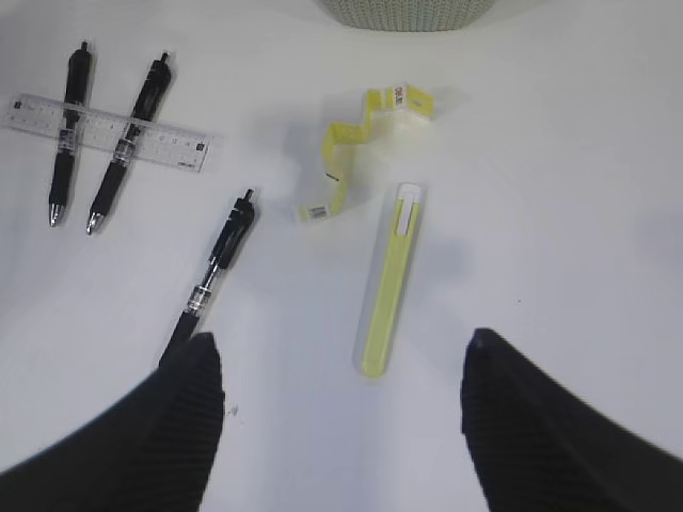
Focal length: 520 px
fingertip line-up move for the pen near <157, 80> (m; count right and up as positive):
-0.128, 0.016
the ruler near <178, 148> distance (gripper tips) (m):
0.292
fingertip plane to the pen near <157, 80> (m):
0.308
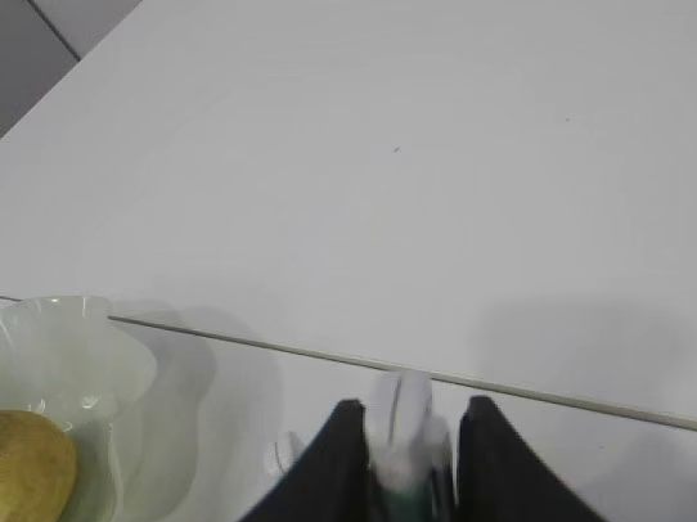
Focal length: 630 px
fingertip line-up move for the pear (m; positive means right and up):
-0.179, -0.134
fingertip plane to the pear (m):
0.156
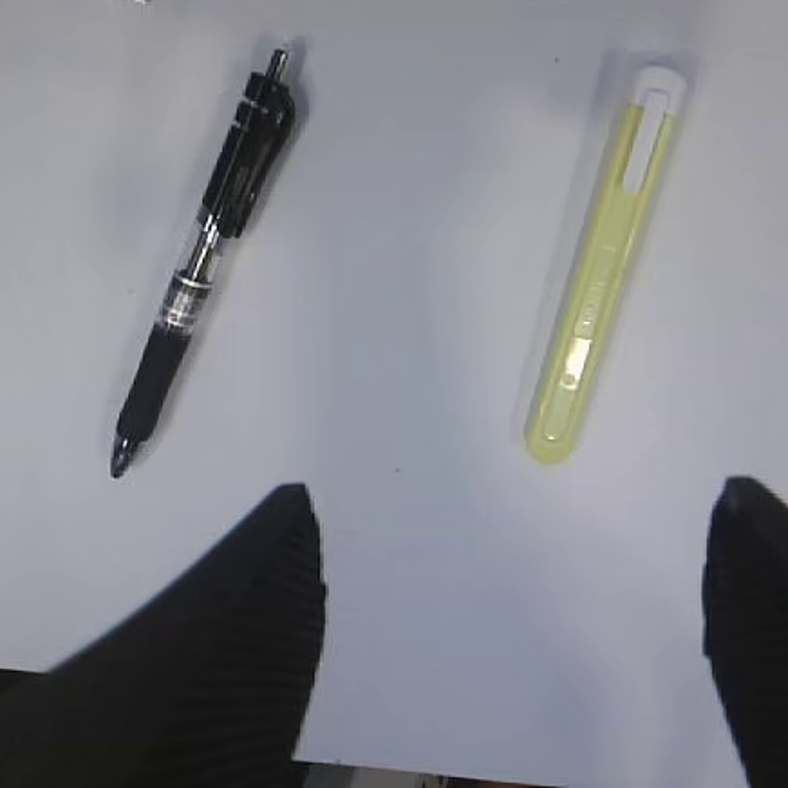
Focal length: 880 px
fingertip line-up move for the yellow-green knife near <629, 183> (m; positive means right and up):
0.039, 0.002
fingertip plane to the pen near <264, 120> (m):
0.166
